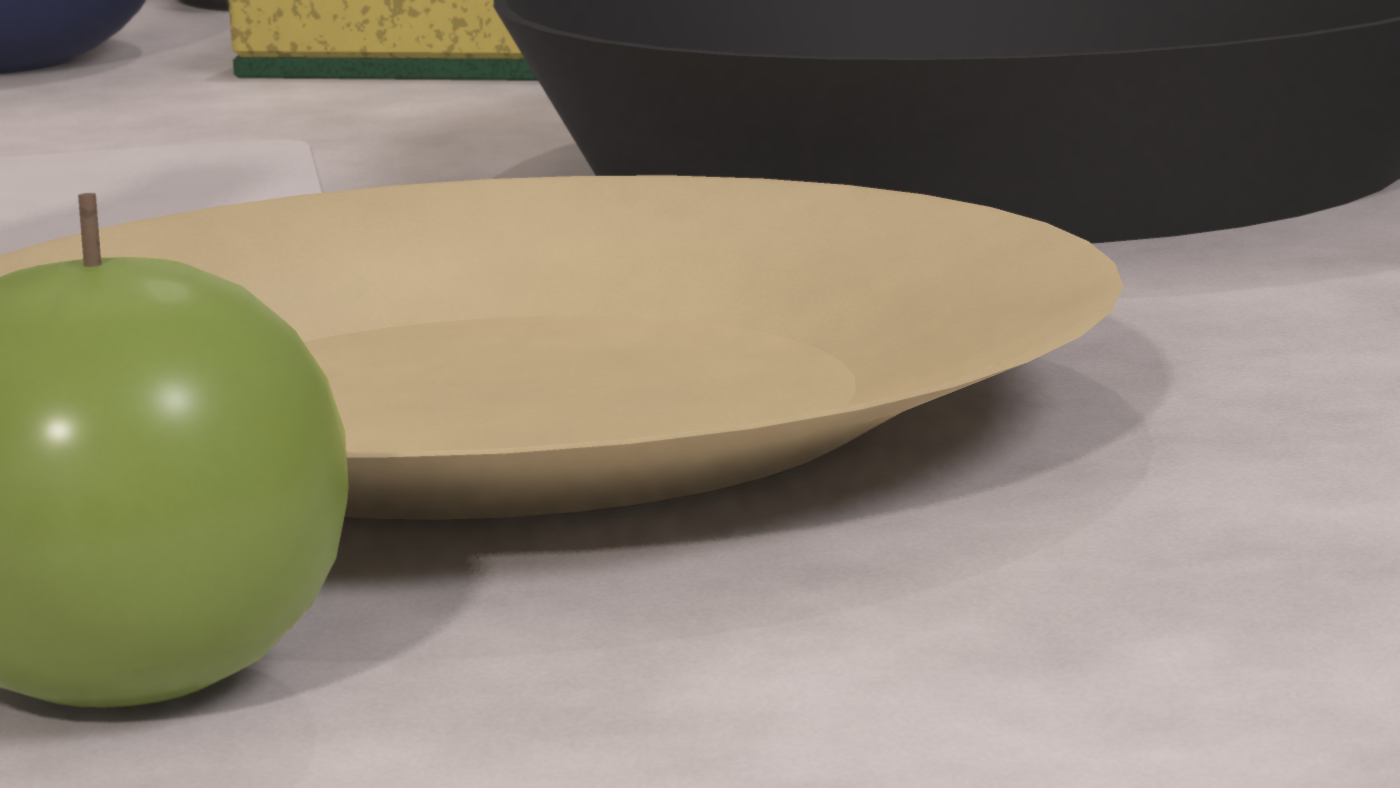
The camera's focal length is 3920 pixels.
Input: Check whether the plate at (626, 324) lies at a greater depth than the sponge at (373, 40).
Output: no
Input: Of the two, the surface at (1063, 476) and the surface at (321, 178), which is closest to the camera?
Output: surface at (1063, 476)
Input: Which of these is closer to the viewer: the surface at (17, 32) or the surface at (976, 201)?
Output: surface at (976, 201)
Input: Give an estimate of the distance between the plate at (626, 324) and the sponge at (373, 40). Give it in millimeters. Roughly is fine. Leave out the unit.
Output: 349
Input: Depth to the surface at (50, 399), please. Give it in millimeters. Roughly is fine. Leave out the unit.
Output: 530
Input: is the surface at (1279, 471) nearer to camera compared to the surface at (514, 320)
Output: yes
